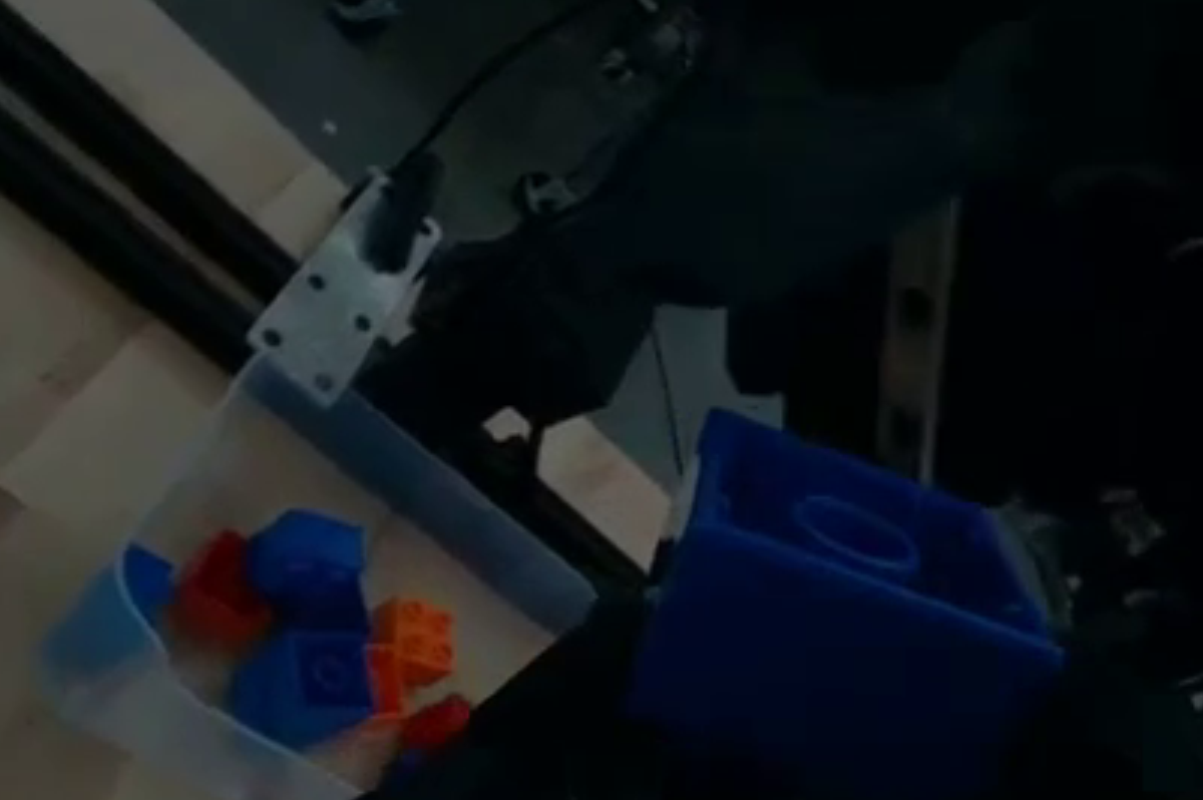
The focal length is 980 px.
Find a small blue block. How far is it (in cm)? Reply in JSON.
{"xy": [305, 551], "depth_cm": 36.8}
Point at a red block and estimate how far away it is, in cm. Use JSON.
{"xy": [218, 603], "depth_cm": 36.6}
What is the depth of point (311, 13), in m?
2.049
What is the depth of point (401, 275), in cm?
54.4
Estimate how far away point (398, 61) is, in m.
2.226
